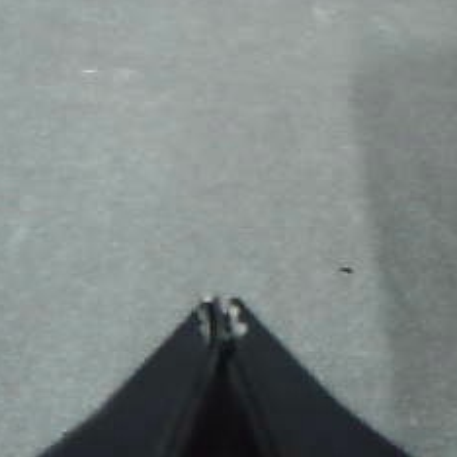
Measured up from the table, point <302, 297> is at 0 cm.
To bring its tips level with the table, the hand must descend 11 cm.
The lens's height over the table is 21 cm.
